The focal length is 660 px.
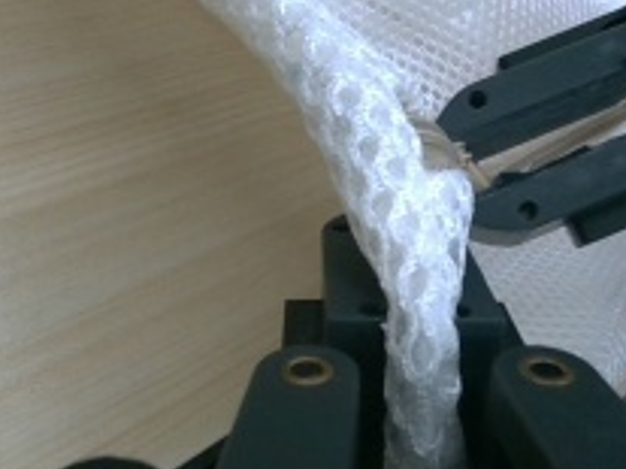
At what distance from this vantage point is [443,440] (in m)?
0.080

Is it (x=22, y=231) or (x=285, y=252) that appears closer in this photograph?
(x=22, y=231)

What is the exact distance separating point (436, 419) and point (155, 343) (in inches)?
3.53

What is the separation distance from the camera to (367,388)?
0.084 meters

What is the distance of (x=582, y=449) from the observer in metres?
0.057

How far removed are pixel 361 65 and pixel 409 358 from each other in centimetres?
4.0

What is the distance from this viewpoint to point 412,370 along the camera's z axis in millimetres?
80

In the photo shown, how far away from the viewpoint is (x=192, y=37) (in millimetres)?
188

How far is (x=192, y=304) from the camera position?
16.1 centimetres

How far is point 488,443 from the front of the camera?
0.073 meters

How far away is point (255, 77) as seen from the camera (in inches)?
7.72

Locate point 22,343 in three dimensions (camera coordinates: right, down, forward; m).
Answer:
(-0.060, 0.023, 0.138)

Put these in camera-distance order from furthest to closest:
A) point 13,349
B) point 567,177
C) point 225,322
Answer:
point 225,322
point 13,349
point 567,177

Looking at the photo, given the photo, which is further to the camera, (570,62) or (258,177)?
(258,177)

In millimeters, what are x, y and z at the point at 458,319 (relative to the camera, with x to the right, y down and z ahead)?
(18, 11, 83)

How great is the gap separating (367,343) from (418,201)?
1.9 centimetres

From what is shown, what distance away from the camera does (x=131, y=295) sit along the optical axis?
15.4cm

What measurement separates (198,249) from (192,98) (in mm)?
44

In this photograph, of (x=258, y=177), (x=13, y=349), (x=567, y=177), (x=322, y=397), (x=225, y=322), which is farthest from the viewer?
(x=258, y=177)

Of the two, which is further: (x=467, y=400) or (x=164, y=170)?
(x=164, y=170)

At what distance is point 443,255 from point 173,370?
8.9 centimetres

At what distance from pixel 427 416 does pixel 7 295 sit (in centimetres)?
9.9

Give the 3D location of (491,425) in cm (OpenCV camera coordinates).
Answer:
(1.9, 2.1, 7.1)
